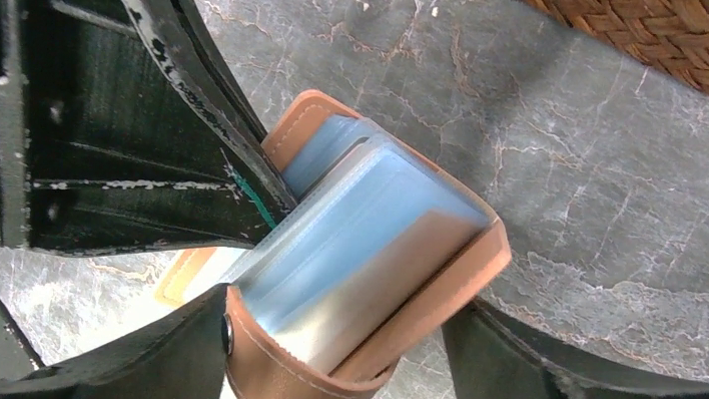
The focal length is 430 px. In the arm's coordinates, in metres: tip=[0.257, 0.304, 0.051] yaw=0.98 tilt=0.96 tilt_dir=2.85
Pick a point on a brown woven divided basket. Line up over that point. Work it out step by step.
Brown woven divided basket: at (698, 39)
Spot straight below the gripper: (336, 290)
Offset right in the picture ~ 0.102 m
Offset up in the picture ~ 0.070 m
Picture right, in the arm's axes = (cos(yaw), sin(yaw)) = (cos(0.98), sin(0.98)) = (0.557, 0.830)
Picture up, in the arm's axes = (-sin(yaw), cos(yaw)) = (-0.830, 0.557)
Move = offset right * picture right + offset up * picture up = 0.102 * (0.557, 0.830) + 0.070 * (-0.830, 0.557) = (-0.001, 0.124) m
New position = tip + move = (0.257, 0.304) + (-0.001, 0.124) = (0.256, 0.428) m
Length of the move = sqrt((-0.001)**2 + 0.124**2) = 0.124 m
Already lined up (within 0.02 m)? 0.124 >= 0.02, so no
